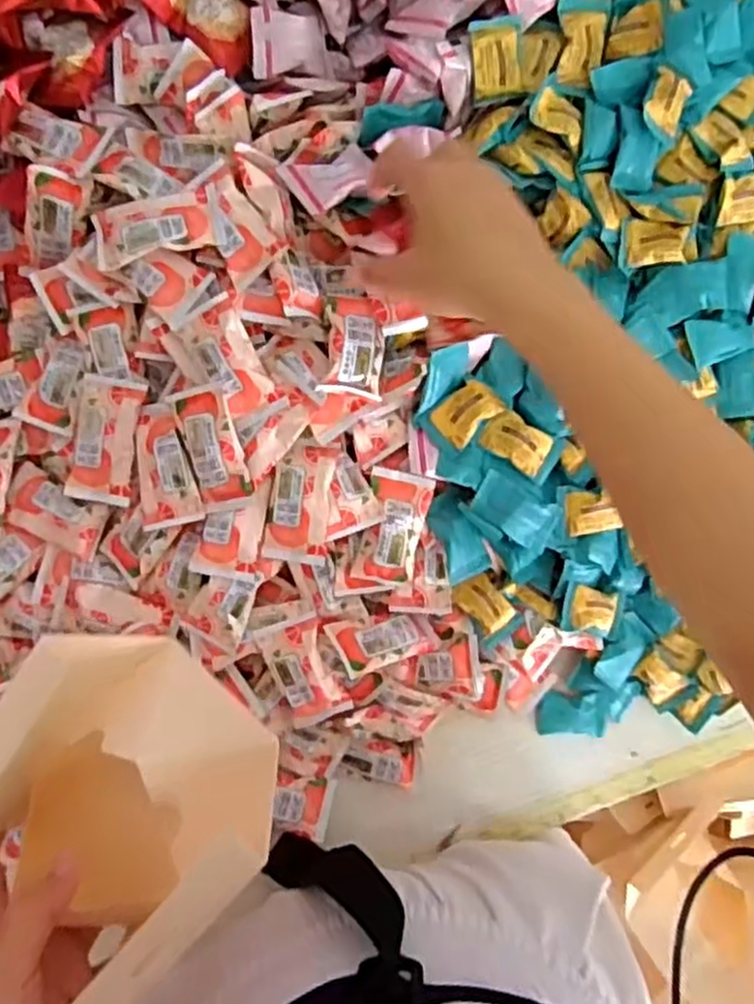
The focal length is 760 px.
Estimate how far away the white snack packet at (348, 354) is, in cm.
45.5
